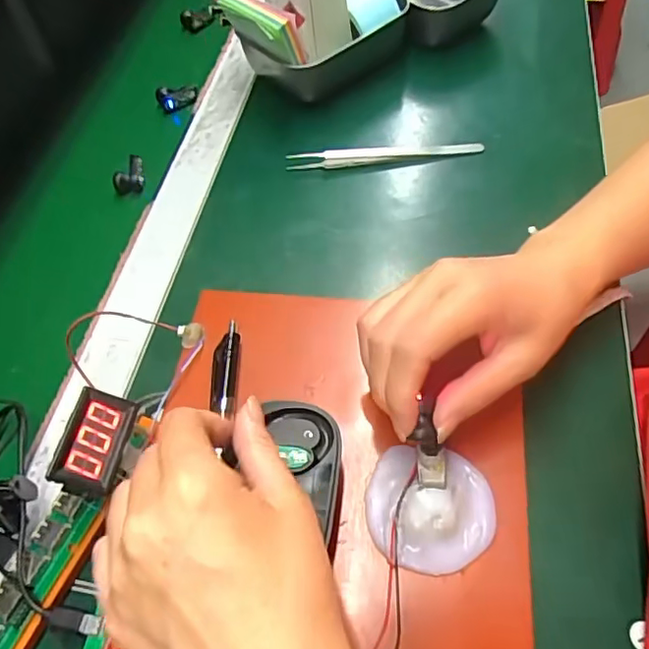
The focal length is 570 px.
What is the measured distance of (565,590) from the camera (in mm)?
279

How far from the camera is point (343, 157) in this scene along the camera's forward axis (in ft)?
1.46

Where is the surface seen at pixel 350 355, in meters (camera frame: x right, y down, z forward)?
(0.015, 0.018, 0.338)

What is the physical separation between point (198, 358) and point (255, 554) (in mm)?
164

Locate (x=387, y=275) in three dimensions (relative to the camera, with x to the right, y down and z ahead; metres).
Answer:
(0.043, -0.033, 0.392)

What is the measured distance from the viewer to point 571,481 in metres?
0.30

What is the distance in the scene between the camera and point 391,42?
19.10 inches

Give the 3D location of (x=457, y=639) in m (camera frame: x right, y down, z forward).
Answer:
(0.063, 0.148, 0.270)

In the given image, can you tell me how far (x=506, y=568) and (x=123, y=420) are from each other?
205 millimetres

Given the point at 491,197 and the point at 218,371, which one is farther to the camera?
the point at 491,197

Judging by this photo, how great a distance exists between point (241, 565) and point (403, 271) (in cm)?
24.4

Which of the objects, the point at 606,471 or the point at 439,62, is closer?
the point at 606,471

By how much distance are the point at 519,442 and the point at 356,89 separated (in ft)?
1.11

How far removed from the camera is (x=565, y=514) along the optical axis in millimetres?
296

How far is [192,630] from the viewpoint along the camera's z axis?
0.19 metres

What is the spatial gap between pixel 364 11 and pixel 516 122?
6.06 inches

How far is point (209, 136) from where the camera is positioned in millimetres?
487

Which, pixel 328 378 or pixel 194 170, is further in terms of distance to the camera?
pixel 194 170

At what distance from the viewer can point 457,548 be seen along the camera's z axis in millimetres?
276

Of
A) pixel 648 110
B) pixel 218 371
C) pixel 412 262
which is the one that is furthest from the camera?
pixel 648 110

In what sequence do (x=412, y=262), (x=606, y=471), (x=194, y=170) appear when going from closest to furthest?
(x=606, y=471)
(x=412, y=262)
(x=194, y=170)

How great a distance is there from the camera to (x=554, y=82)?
48.9 cm

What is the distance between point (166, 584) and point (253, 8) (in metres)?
0.41
